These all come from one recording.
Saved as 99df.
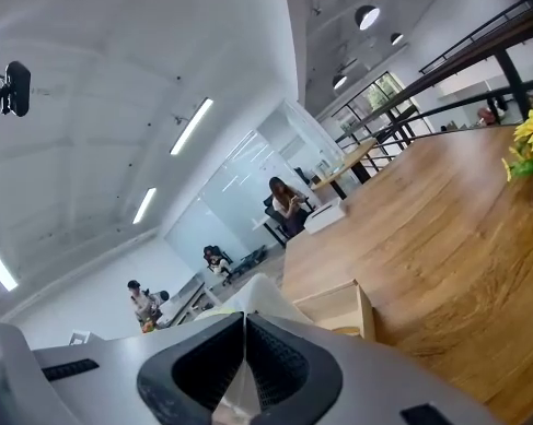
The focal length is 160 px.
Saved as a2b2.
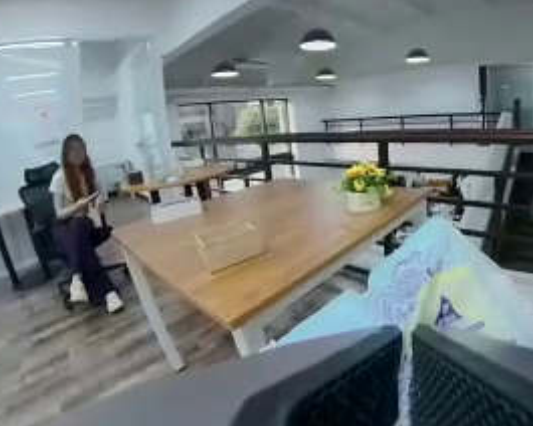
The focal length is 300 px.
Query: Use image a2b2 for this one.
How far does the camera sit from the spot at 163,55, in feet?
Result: About 12.7 ft from the camera.
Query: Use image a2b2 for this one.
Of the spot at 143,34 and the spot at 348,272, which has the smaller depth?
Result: the spot at 348,272
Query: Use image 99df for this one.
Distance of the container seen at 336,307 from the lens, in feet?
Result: Maybe 1.0 ft.
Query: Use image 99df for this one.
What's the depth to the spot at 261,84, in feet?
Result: That's 10.2 ft.
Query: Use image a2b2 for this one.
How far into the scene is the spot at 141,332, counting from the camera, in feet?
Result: Maybe 6.5 ft.
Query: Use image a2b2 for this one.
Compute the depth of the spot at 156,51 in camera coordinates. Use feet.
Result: The camera is 12.5 ft from the spot at 156,51.
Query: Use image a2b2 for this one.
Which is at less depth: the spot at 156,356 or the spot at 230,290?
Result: The spot at 230,290.
